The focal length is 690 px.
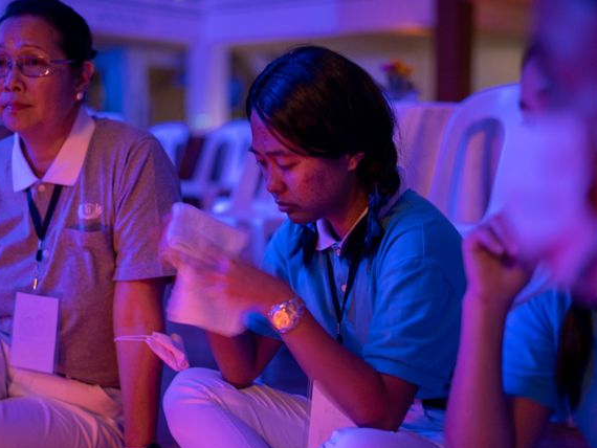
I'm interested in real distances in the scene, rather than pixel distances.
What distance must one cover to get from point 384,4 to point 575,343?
9.86 m

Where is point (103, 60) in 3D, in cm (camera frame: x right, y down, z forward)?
(-349, -293, 1229)

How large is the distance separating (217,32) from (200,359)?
401 inches

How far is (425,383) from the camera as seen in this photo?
1.05 metres

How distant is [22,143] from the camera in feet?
5.31

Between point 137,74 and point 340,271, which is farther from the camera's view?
point 137,74

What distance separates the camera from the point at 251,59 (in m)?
13.0

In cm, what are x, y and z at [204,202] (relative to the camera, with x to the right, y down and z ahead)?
(-76, -18, 562)

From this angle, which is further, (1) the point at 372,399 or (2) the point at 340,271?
(2) the point at 340,271

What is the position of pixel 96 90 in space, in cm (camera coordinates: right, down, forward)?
(-354, -234, 1206)

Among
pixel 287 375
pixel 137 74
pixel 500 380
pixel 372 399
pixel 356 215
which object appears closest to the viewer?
pixel 500 380

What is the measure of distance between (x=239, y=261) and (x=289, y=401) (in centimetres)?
42

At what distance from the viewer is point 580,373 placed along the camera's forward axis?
0.89 m

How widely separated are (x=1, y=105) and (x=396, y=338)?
1019 mm

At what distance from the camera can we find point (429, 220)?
115cm

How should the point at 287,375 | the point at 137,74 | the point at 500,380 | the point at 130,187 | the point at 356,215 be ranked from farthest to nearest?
the point at 137,74 > the point at 287,375 > the point at 130,187 > the point at 356,215 > the point at 500,380

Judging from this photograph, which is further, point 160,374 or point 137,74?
point 137,74

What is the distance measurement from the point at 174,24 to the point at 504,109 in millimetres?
9995

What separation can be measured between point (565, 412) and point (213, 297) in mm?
529

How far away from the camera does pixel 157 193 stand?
1523 millimetres

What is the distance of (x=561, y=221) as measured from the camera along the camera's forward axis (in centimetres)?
66

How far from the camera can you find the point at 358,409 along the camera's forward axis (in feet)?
3.39

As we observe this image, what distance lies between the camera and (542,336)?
0.90 metres
